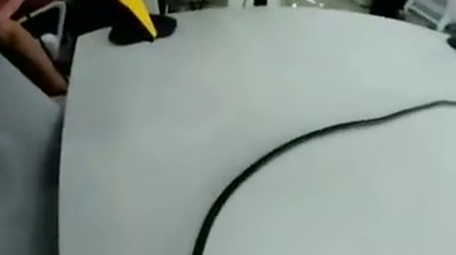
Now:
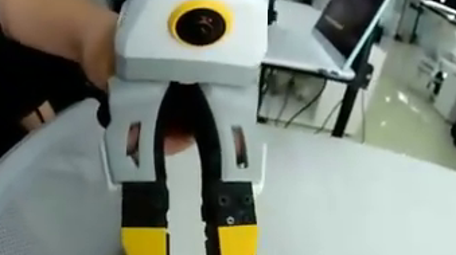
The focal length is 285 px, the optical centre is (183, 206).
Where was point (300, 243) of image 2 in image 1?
[270, 97]
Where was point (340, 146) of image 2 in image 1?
[268, 13]
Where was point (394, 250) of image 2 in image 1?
[379, 86]
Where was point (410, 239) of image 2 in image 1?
[389, 76]
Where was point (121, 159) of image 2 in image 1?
moved
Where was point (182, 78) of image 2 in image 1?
moved
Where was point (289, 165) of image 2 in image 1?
[218, 36]
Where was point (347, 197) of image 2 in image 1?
[300, 49]
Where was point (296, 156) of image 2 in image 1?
[222, 28]
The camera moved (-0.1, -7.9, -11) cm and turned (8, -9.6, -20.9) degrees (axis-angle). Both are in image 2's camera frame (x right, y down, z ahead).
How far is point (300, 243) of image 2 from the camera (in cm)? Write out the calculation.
Same point in image 1: (270, 97)
Lens distortion: too large to triangulate
Depth ≈ 36.3 cm
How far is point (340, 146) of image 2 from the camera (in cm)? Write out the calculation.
Same point in image 1: (268, 13)
Lens distortion: too large to triangulate
Depth ≈ 52.5 cm
